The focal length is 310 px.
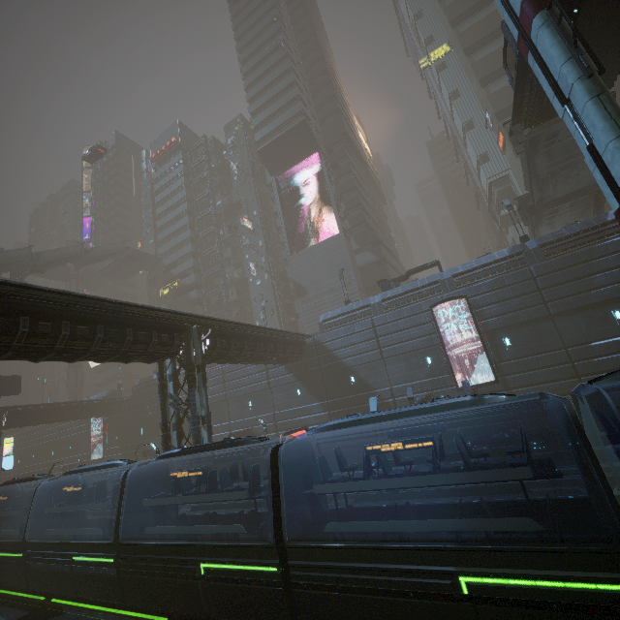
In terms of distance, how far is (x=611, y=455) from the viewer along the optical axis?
55.2 feet

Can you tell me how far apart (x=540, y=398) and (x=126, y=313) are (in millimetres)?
25697

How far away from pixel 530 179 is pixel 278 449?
27242mm

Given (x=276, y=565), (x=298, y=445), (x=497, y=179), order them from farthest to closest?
(x=497, y=179) > (x=298, y=445) > (x=276, y=565)

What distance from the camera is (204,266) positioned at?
55719 millimetres

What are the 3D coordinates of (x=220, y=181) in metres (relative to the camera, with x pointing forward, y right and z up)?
(59.84, -17.30, 24.78)

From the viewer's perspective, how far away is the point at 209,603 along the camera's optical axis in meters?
10.3

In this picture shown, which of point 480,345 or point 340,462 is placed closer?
point 340,462

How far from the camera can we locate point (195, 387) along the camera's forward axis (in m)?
18.0

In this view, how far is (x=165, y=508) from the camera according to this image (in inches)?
571

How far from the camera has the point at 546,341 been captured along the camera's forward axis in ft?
68.8

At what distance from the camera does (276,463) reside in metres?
10.4

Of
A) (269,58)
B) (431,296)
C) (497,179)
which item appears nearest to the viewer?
(431,296)

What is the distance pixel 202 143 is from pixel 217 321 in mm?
54693

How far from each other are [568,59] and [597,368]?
57.2 ft

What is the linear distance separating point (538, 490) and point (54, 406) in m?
45.8

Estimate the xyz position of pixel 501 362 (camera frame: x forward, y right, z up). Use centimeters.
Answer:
(2225, 1373, -379)

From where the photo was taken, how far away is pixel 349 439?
26.4m

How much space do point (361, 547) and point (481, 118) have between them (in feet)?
179

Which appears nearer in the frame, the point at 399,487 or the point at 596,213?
the point at 399,487

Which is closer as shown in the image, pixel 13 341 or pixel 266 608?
pixel 266 608

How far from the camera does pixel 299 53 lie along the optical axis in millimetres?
56406

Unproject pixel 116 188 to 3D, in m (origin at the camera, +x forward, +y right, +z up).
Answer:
(76.88, -47.93, 30.15)
